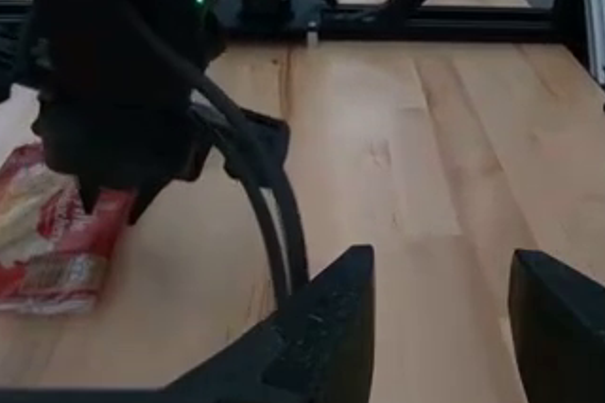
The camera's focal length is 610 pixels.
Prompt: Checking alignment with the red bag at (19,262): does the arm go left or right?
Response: Left

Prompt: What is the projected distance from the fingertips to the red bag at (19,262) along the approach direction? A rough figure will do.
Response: Roughly 234 mm

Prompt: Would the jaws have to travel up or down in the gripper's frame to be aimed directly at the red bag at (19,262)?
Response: Down

